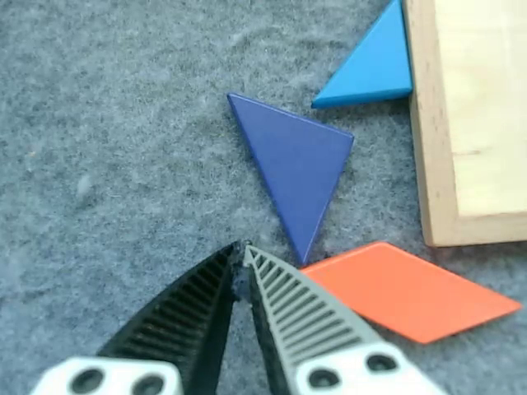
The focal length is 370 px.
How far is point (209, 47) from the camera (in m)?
0.142
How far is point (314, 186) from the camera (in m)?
0.125
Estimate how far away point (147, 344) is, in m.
0.083
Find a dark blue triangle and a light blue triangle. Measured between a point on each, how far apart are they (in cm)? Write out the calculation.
Dark blue triangle: at (296, 169), depth ≈ 12.6 cm
Light blue triangle: at (374, 67), depth ≈ 12.7 cm
Difference across the image ≈ 4.4 cm
Depth difference = 12.7 - 12.6 = 0.1 cm
Total distance = √(difference across the image² + depth difference²) = √(4.4² + 0.1²) = 4.4 cm
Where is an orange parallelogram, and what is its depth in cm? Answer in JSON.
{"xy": [403, 287], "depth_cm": 12.0}
